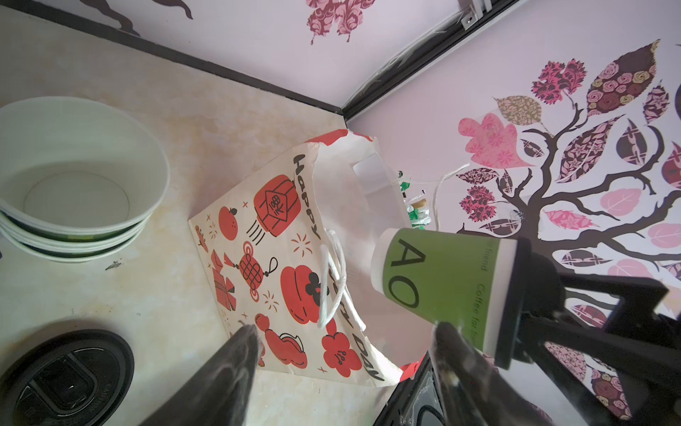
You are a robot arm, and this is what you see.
Distance from the claw tips to the held green cup at (442, 284) is estimated at 4.4 inches.
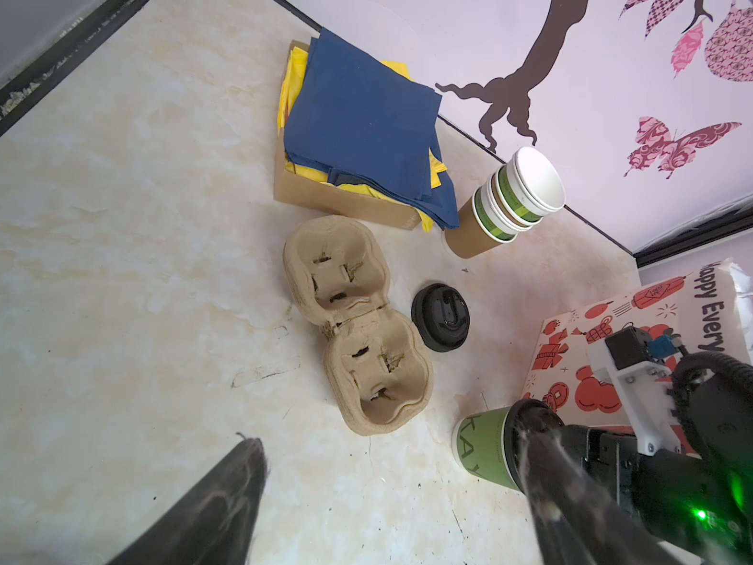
Distance from the claw tips to the loose black lid is estimated at 13.5 inches.
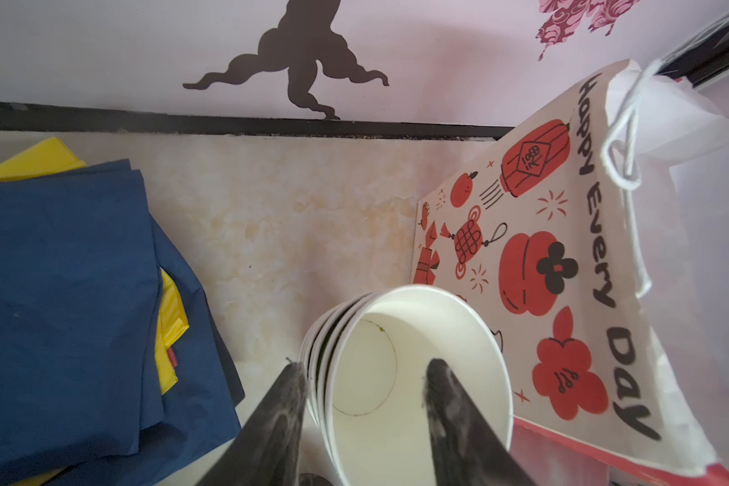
Distance from the claw tips to the blue cloth at (55, 303) is estimated at 10.8 inches.
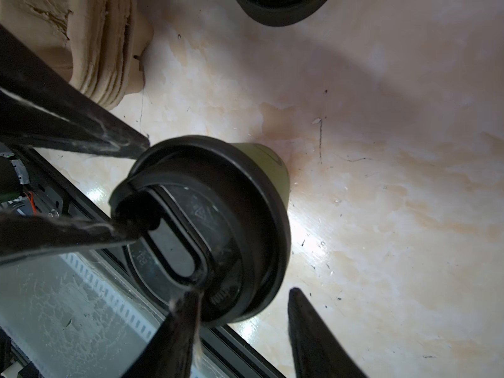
Distance from the claw tips to the tan pulp cup carrier at (104, 49) is estimated at 6.8 inches.
